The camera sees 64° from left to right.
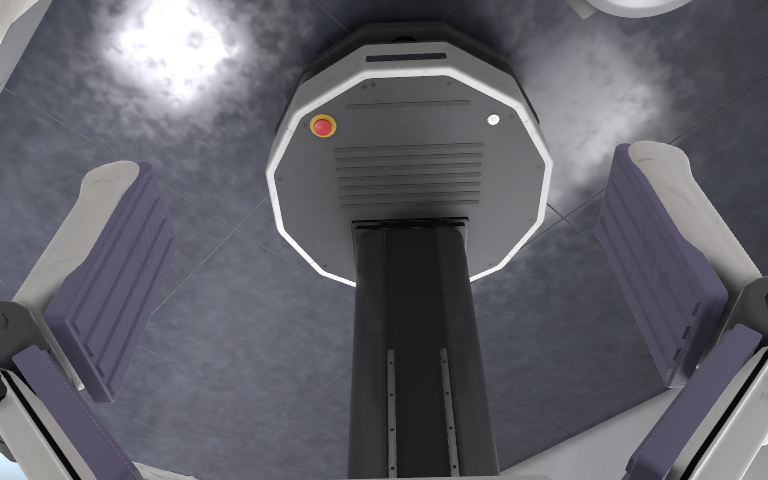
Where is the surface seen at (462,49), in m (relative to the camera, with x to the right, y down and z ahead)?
(0.145, -0.351, 1.130)

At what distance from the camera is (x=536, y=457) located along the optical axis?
2.332 metres

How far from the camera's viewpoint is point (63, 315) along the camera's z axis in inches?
3.80

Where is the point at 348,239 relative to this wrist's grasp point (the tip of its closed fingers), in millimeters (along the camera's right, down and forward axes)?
(-74, 9, 1147)

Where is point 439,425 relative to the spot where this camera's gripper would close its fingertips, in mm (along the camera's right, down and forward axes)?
(81, 281, 760)

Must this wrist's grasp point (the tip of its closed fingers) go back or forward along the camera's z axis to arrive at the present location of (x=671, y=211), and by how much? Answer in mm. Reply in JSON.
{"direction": "back", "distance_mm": 28}

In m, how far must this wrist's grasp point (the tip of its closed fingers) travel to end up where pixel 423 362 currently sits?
0.875

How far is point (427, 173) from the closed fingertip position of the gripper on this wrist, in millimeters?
1049

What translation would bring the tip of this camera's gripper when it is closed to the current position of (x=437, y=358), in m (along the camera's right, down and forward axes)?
(0.086, 0.201, 0.853)

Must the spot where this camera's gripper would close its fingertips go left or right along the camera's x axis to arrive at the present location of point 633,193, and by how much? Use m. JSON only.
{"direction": "right", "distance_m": 0.048}

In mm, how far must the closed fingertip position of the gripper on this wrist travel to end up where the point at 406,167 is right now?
1037

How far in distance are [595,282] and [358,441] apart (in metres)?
1.068

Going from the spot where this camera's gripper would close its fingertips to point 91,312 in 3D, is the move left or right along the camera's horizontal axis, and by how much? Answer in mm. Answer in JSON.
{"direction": "left", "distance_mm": 49}

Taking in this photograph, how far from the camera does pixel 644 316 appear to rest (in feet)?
0.379

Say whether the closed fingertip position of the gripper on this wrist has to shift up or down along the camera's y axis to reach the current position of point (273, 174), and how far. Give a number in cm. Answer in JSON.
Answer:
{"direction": "up", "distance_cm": 11.6}

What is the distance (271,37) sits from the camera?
1259 millimetres

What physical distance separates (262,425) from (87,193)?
7.271ft

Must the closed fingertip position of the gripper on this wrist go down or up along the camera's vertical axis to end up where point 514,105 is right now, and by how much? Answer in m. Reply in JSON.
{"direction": "up", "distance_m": 0.228}

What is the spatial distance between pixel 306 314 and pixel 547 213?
2.458ft

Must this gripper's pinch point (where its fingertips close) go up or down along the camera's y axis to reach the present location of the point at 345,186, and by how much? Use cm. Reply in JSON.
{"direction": "up", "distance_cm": 9.4}
